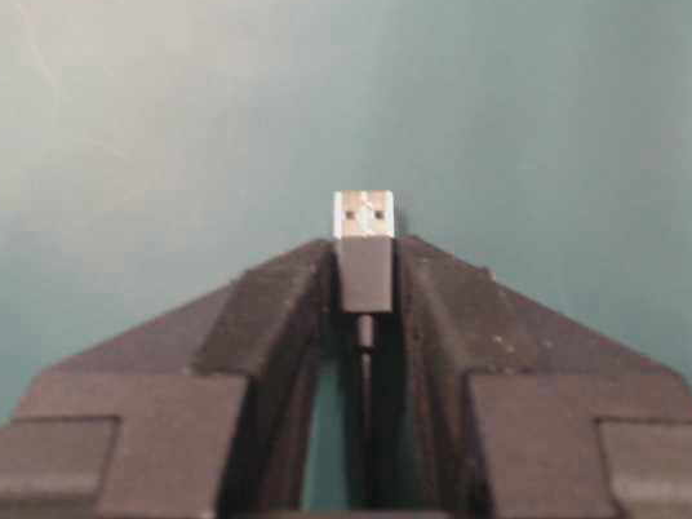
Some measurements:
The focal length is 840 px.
**Give me the range from the camera to the spot at [101, 45].**
0.194 meters

**Give the depth of the spot at [287, 146] relative to the camera.**
0.173 meters

**The spot at [27, 254] — depth?**
0.173 meters

